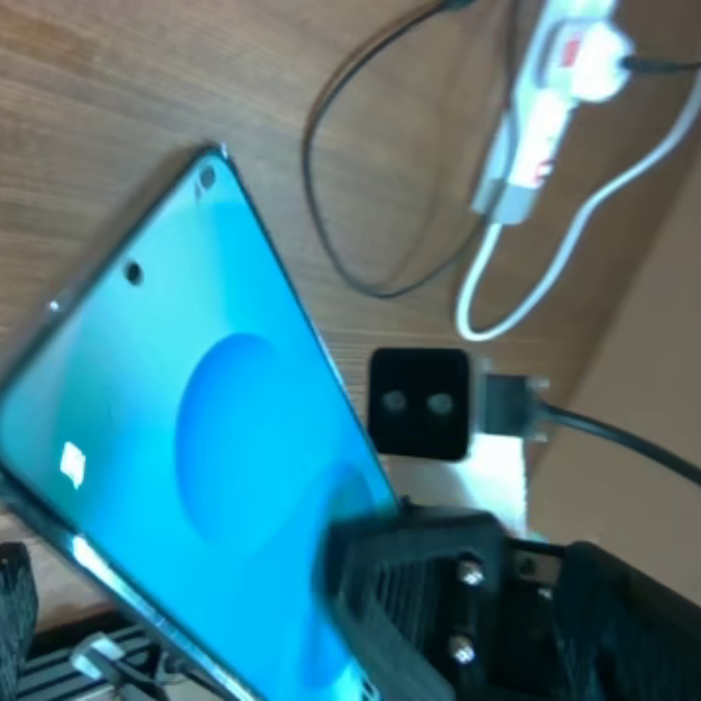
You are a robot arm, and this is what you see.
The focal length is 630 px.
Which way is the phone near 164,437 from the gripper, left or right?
left

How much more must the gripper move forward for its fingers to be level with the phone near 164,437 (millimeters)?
around 13 millimeters

